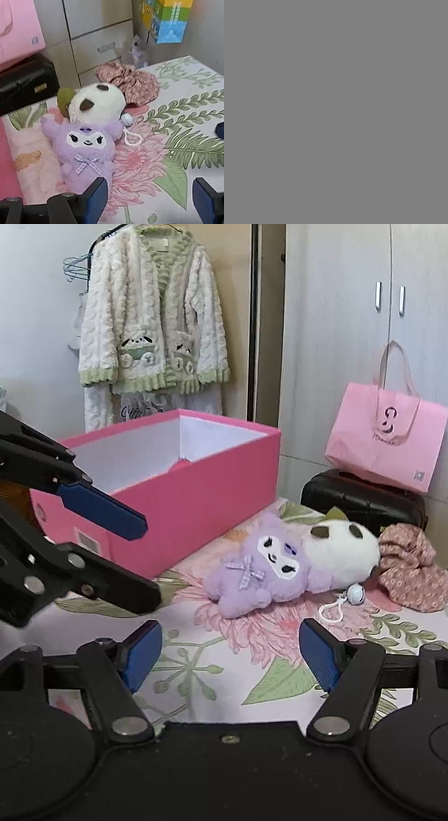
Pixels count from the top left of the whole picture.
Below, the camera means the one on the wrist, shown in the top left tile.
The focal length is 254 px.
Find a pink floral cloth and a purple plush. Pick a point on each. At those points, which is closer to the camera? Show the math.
Pink floral cloth: pixel (128, 81), depth: about 40.0 cm
Purple plush: pixel (84, 152), depth: about 28.3 cm
Depths: 28.3 < 40.0
Closer: purple plush
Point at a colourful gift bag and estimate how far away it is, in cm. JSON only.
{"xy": [165, 13], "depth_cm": 80.0}
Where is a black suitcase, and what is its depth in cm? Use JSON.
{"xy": [23, 81], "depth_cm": 80.2}
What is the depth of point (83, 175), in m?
0.27
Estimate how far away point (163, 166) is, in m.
0.32
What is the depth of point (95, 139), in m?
0.30
